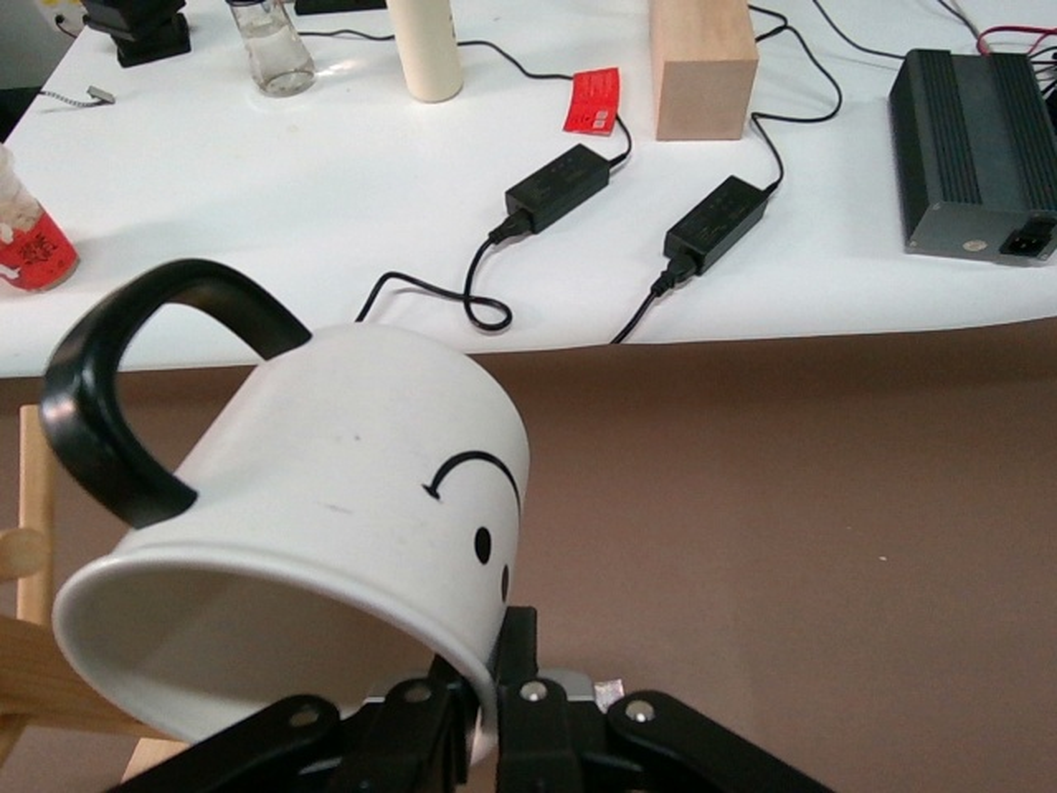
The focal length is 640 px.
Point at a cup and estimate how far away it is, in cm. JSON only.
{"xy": [336, 552], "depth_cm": 11.4}
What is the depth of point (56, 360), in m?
0.108
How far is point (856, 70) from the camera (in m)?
0.754
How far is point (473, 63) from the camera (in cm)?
80.2
